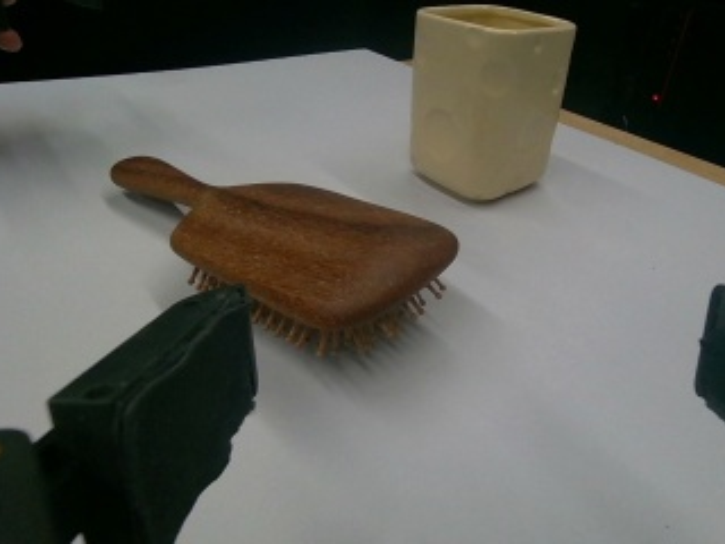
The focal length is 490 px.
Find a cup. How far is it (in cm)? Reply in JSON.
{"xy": [492, 51], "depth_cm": 27.5}
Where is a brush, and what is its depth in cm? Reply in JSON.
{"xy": [336, 259], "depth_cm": 18.5}
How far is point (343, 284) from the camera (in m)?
0.176
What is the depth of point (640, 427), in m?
0.196
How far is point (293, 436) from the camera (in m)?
0.182
